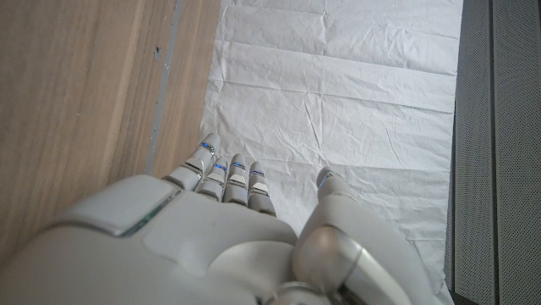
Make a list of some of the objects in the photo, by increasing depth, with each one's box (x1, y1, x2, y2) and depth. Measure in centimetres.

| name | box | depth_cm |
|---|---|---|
| white cloth | [201, 0, 462, 304] | 59.3 |
| grey perforated panel | [454, 0, 495, 305] | 109.4 |

